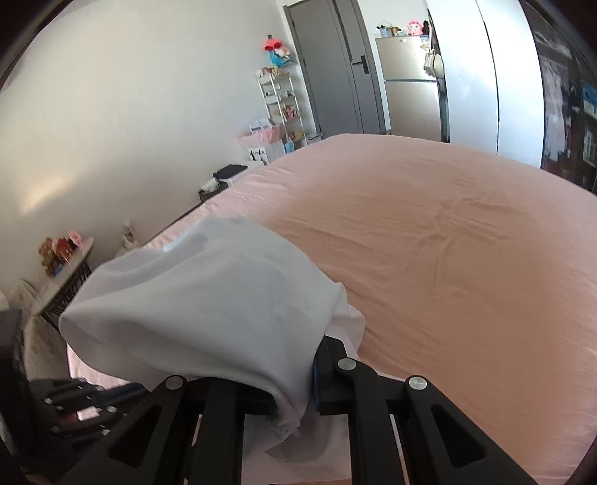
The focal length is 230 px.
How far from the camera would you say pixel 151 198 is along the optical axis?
1489 millimetres

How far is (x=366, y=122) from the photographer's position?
6.854 feet

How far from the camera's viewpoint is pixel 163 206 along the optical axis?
1.59 metres

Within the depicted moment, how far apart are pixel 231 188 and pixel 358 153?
1.568 ft

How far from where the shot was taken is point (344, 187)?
568 millimetres

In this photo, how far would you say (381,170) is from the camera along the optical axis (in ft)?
2.01

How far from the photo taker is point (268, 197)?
0.62 metres

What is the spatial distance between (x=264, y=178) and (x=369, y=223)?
450mm

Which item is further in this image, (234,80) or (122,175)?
(234,80)

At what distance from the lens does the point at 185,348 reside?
0.249ft

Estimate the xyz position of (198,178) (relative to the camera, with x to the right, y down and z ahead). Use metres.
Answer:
(-0.855, -0.684, 1.737)

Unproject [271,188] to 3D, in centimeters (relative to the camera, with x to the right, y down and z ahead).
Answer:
(-8.3, -20.9, 65.9)

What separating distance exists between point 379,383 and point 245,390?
0.157ft

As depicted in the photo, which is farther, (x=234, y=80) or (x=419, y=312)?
(x=234, y=80)

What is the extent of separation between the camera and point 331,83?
198.1cm

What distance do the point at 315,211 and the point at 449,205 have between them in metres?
0.31

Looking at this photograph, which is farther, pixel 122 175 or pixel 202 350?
pixel 122 175

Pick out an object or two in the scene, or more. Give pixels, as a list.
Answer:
- round bedside table [74, 260]
- white shirt [209, 306]
